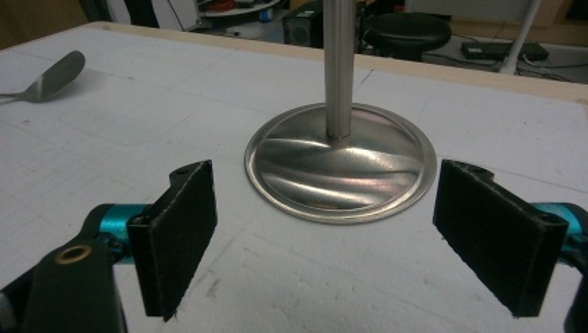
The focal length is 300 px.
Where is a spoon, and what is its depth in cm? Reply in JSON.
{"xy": [54, 75], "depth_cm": 36.1}
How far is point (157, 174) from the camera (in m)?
0.24
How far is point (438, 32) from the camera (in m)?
1.01
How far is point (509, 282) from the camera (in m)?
0.07
